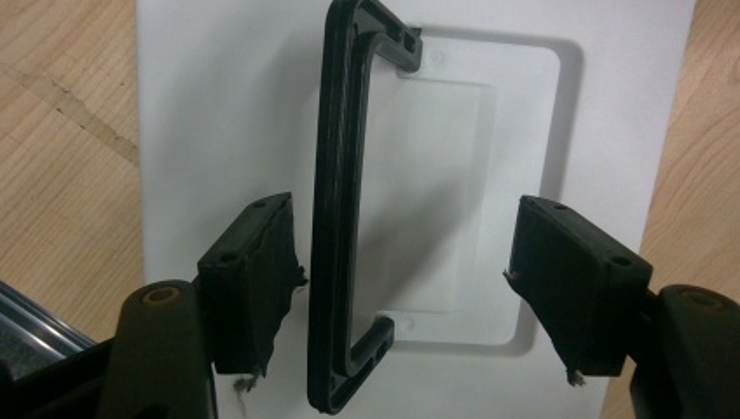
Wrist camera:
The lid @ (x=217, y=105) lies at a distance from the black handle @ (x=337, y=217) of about 0.07 m.
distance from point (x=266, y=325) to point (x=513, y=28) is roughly 0.12 m
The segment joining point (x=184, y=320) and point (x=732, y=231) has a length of 0.21 m.
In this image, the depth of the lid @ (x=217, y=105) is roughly 0.13 m.
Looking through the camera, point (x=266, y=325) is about 0.08 m away.
